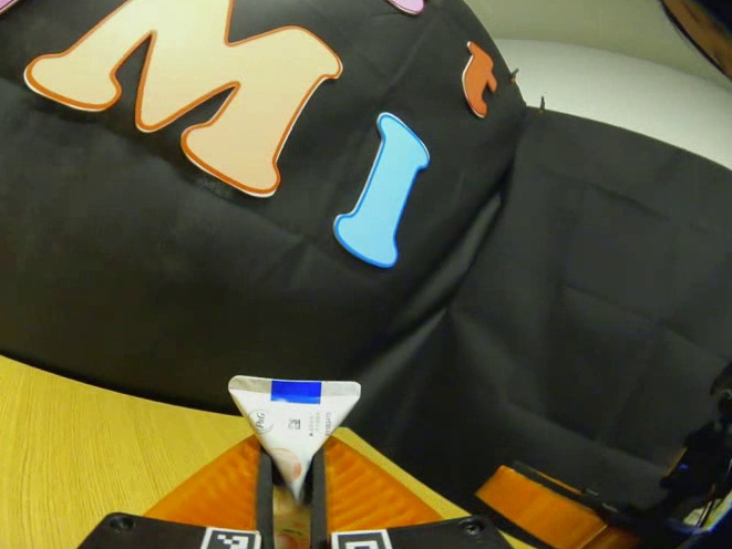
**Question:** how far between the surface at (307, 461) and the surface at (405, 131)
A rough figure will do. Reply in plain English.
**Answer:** ~69 centimeters

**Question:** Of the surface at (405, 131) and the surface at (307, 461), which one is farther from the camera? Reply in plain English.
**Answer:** Looks like the surface at (405, 131).

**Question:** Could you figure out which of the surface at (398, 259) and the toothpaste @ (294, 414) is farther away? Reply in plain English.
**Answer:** I'd go with the surface at (398, 259).

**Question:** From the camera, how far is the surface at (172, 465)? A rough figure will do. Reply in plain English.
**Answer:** 31 centimeters or so.

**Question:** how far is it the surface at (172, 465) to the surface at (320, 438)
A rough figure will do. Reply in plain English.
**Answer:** Roughly 34 centimeters in a straight line.

